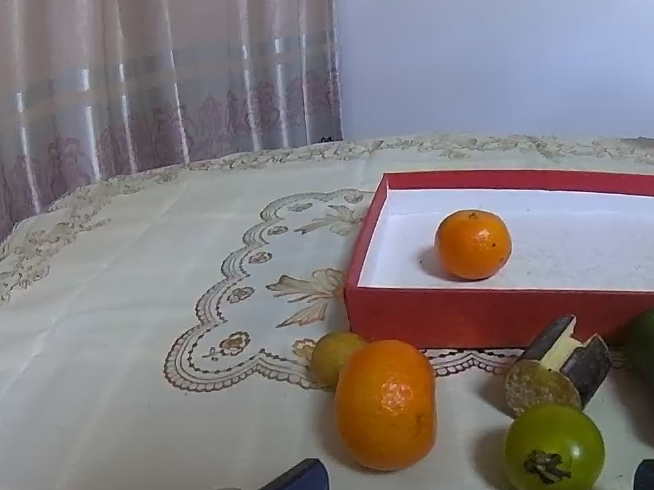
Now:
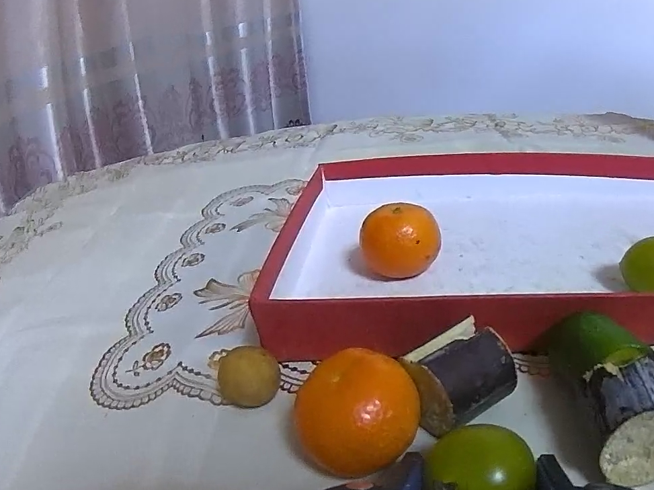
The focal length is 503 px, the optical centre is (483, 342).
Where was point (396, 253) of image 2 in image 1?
[473, 255]
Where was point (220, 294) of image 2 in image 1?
[295, 288]
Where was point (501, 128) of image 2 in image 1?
[543, 148]
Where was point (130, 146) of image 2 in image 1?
[168, 153]
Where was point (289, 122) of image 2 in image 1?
[322, 139]
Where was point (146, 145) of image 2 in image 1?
[184, 153]
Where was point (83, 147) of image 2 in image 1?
[119, 152]
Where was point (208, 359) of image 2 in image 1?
[291, 346]
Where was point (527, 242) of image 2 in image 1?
[585, 252]
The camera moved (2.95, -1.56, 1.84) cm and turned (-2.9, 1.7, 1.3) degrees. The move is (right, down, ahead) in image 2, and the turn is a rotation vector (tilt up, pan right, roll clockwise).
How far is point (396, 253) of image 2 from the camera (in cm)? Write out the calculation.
Match in image 1: (473, 255)
Lens distortion: small
Without the rotation = (473, 255) rotated by (2.9, -1.7, -1.3) degrees = (456, 229)
Shift in x = 456 - 396 = 60 px
Pixels from centre = 456 - 483 = -27 px
Depth = (focal length * move right - pixels from centre * move ahead) / shift = (503 * 2.95 - (-27) * 1.84) / 60 = (1483.85 - (-49.68)) / 60 = 1533.53 / 60 = 25.6 cm
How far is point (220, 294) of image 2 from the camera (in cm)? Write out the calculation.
Match in image 1: (295, 288)
Lens distortion: too large to triangulate
Depth by eye ~ 25.9 cm
